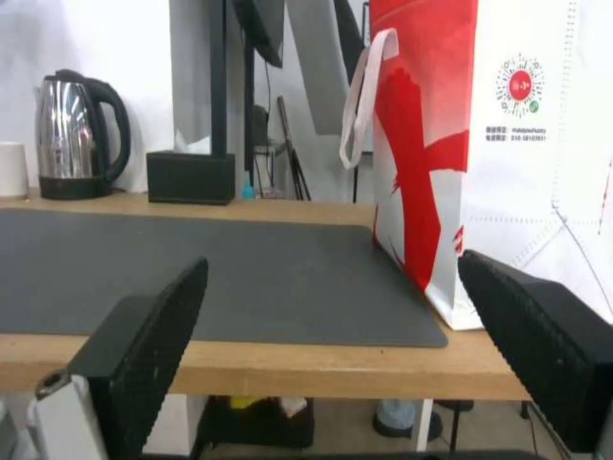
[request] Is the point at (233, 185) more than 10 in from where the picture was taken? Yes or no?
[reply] yes
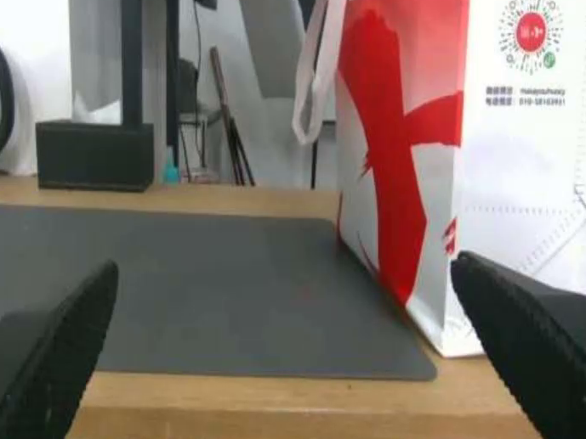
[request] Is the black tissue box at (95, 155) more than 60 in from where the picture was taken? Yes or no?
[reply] no
